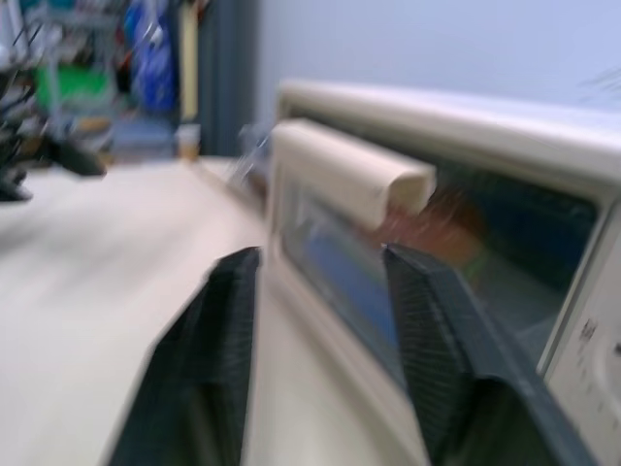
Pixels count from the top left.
further back: pixel x=227, y=189 or pixel x=581, y=367 = Pixel x=227, y=189.
depth reading for pixel x=314, y=392 = 256mm.
pixel x=588, y=307 distance to camera = 126mm.
camera-nearest of pixel x=394, y=176 and pixel x=302, y=397 = Pixel x=394, y=176.
direct distance pixel x=581, y=367–pixel x=588, y=307 = 21mm.
